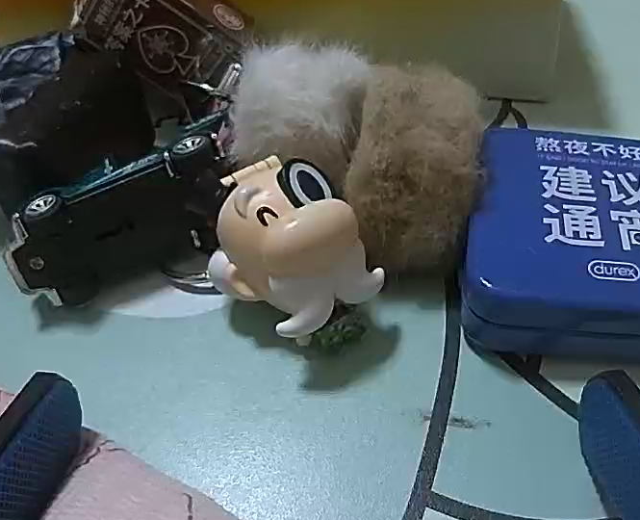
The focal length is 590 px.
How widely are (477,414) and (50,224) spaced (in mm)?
112

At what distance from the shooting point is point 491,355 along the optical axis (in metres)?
0.13

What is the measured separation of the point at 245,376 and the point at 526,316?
66mm

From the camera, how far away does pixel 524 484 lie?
10.9cm

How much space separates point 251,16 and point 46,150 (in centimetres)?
9.7

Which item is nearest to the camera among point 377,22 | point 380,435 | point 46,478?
point 46,478

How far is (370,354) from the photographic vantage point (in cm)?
13.9

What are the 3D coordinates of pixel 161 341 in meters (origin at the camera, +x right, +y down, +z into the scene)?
(-0.041, 0.021, 0.149)

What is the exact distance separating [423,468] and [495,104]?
145mm

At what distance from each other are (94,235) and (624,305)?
0.13 metres

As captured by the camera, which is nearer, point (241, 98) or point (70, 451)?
point (70, 451)

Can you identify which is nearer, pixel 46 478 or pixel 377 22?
pixel 46 478

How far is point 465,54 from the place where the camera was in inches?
7.91

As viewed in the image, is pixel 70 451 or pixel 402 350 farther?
pixel 402 350

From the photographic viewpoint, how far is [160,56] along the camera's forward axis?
189mm

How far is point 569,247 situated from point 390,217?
43 mm

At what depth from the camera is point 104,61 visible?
173mm

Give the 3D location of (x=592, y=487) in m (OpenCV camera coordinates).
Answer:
(0.055, 0.048, 0.106)

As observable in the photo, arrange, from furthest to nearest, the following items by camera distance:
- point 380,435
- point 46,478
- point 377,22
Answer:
1. point 377,22
2. point 380,435
3. point 46,478

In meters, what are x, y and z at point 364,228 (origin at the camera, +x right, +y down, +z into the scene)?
(0.010, -0.007, 0.140)

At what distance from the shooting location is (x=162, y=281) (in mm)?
164

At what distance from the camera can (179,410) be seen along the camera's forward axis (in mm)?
132

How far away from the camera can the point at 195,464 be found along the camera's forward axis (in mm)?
122
